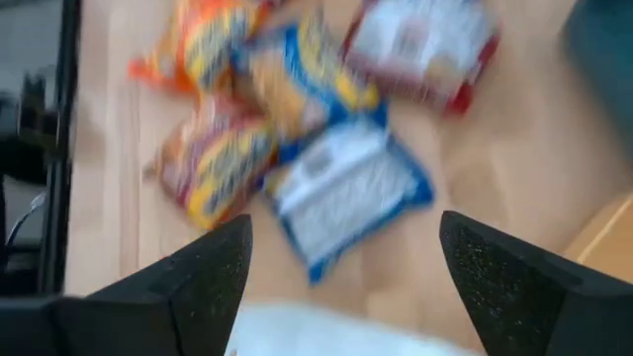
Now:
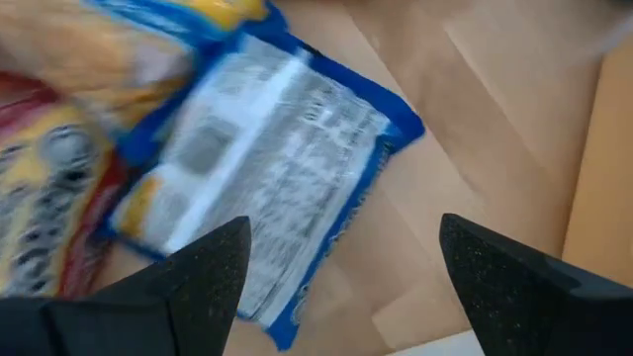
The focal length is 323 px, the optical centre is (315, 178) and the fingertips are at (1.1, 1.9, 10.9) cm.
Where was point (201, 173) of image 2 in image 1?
[311, 175]
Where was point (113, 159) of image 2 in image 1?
[275, 153]
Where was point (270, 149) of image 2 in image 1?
[349, 178]
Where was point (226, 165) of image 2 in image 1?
[325, 177]
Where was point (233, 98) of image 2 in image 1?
[342, 145]
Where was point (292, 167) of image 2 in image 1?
[357, 191]
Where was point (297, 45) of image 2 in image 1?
[386, 132]
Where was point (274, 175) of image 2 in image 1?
[344, 191]
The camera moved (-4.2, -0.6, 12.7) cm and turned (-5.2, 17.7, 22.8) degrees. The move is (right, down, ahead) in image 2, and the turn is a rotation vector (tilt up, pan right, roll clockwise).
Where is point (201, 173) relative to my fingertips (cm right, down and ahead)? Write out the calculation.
In image 1: (311, 175)
Lens distortion: small
Without the rotation = (311, 175) rotated by (5.2, -17.7, -22.8) degrees = (203, 168)
Shift in y = 168 − 173 = -5 px, too small to triangulate
Depth by eye ≈ 14.5 cm
Right of the camera = (x − centre x) × depth / focal length = (201 − 315) × 14.5 / 323 = -5.1 cm
Down from the camera = (y − centre y) × depth / focal length = (173 − 178) × 14.5 / 323 = -0.2 cm
From the fingertips = (right, down, depth) − fingertips = (-5.1, -0.2, 14.5) − (1.1, 1.9, 10.9) = (-6.2, -2.1, 3.6) cm
Would closing now pinch that exact spot? no
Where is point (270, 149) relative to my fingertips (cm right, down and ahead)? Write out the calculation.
In image 1: (349, 178)
Lens distortion: small
Without the rotation = (349, 178) rotated by (5.2, -17.7, -22.8) degrees = (242, 155)
Shift in x = 242 − 270 = -28 px
Pixels from centre = 242 − 315 = -73 px
Depth = (focal length × move right − pixels from centre × move ahead) / shift = (323 × (-4.2) − (-73) × 12.7) / (-28) = (-1356.6 − (-927.1)) / (-28) = -429.5 / (-28) = 15.3 cm
Right of the camera = (x − centre x) × depth / focal length = (270 − 315) × 15.3 / 323 = -2.1 cm
Down from the camera = (y − centre y) × depth / focal length = (149 − 178) × 15.3 / 323 = -1.4 cm
From the fingertips = (right, down, depth) − fingertips = (-2.1, -1.4, 15.3) − (1.1, 1.9, 10.9) = (-3.2, -3.3, 4.4) cm
Would closing now pinch that exact spot? no
